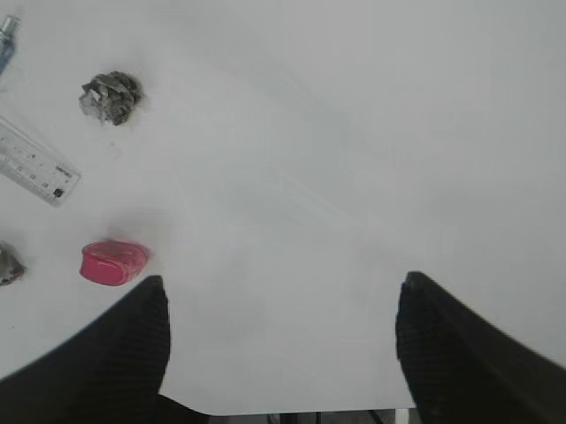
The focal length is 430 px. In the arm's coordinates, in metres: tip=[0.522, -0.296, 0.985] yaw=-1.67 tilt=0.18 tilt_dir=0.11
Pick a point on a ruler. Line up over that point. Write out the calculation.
Ruler: pixel (32, 167)
Where the gripper would land: (285, 164)
Error right in the image: about -0.181 m
Error up in the image: about -0.003 m
Image right, in the arm's axes = (cos(yaw), sin(yaw)) = (cos(-1.67), sin(-1.67)) = (-0.099, -0.995)
Image up, in the arm's axes = (-sin(yaw), cos(yaw)) = (0.995, -0.099)
Move = error right * image right + error up * image up = -0.181 * (-0.099, -0.995) + (-0.003) * (0.995, -0.099) = (0.015, 0.180) m
Target = tip + move = (0.522, -0.296) + (0.015, 0.180) = (0.537, -0.116) m
Distance to move = sqrt(0.015^2 + 0.180^2) = 0.181 m
Lined up before the move (within 0.02 m)? 0.181 >= 0.02, so no
